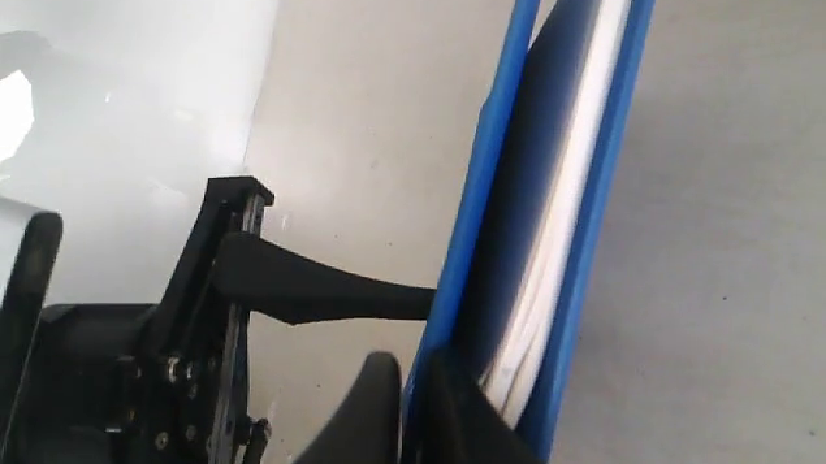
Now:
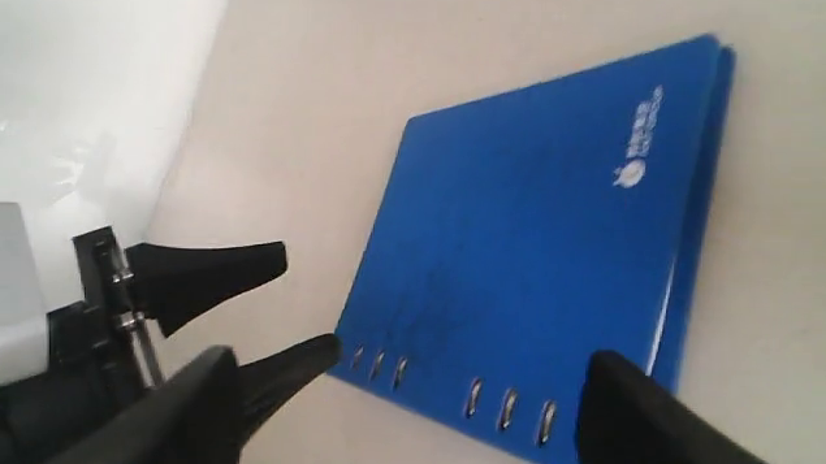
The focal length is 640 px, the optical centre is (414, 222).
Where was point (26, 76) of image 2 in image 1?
[122, 23]
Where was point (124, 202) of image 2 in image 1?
[220, 142]
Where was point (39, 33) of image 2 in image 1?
out of view
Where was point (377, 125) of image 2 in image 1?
out of view
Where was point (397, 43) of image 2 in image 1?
out of view
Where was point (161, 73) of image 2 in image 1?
[245, 14]
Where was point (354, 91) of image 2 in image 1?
out of view
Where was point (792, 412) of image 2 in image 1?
out of view
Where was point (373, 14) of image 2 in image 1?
out of view
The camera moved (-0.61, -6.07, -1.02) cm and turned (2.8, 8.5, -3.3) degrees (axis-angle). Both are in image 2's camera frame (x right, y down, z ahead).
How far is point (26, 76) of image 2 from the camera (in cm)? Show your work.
Match in image 1: (122, 23)
Lens distortion: small
With the camera's turn undone = (122, 23) rotated by (-2.8, -8.5, 3.3) degrees = (16, 22)
Shift in y = 22 − 76 = -54 px
Pixels from centre = 22 − 222 = -200 px
Depth = (focal length × move down − pixels from centre × move ahead) / shift = (640 × (-6.07) − (-200) × (-1.02)) / (-54) = (-3884.8 − 204) / (-54) = -4088.8 / (-54) = 75.7 cm
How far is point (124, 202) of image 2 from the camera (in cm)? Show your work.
Match in image 1: (220, 142)
Lens distortion: small
With the camera's turn undone = (220, 142) rotated by (-2.8, -8.5, 3.3) degrees = (116, 155)
Shift in y = 155 − 202 = -47 px
Pixels from centre = 155 − 222 = -67 px
Depth = (focal length × move down − pixels from centre × move ahead) / shift = (640 × (-6.07) − (-67) × (-1.02)) / (-47) = (-3884.8 − 68.34) / (-47) = -3953.14 / (-47) = 84.1 cm
